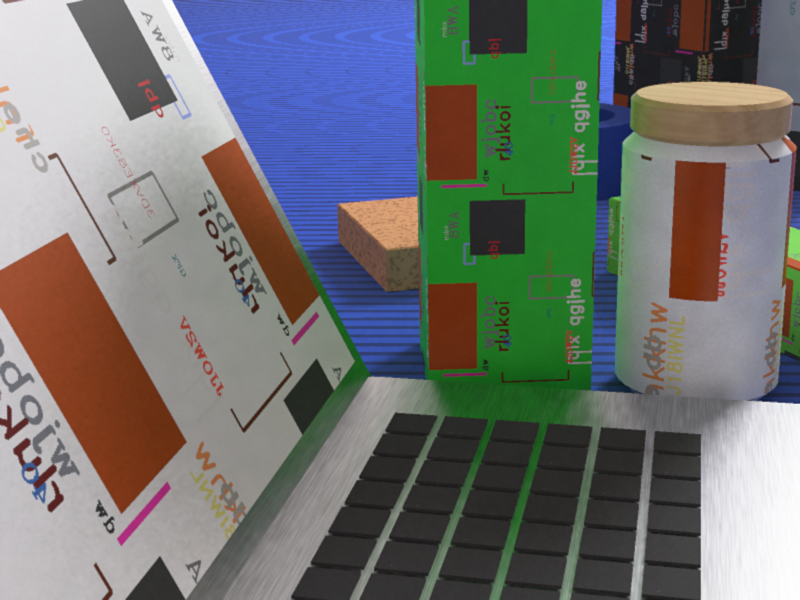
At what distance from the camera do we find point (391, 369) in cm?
55.0

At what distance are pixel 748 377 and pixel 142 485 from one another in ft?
0.837

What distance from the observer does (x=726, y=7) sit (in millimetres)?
873

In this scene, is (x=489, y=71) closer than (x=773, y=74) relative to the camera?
Yes

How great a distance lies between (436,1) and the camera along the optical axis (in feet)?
1.530

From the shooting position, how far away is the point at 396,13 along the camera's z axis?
203.2 cm

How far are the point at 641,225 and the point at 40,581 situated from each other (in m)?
0.279

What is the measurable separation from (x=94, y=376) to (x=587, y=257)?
8.89 inches

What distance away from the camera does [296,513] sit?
0.401 meters

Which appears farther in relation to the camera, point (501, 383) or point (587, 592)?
point (501, 383)

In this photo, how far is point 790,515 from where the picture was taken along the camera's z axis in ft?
1.290

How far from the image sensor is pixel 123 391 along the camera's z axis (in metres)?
0.350

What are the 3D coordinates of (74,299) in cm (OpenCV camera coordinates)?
(-8.9, 0.0, 34.6)

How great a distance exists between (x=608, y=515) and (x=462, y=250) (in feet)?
0.460

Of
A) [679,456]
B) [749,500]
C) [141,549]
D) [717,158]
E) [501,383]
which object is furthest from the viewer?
[501,383]

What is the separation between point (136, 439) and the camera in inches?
13.62

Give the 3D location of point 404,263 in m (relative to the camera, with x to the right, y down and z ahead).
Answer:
(0.002, -0.019, 0.650)
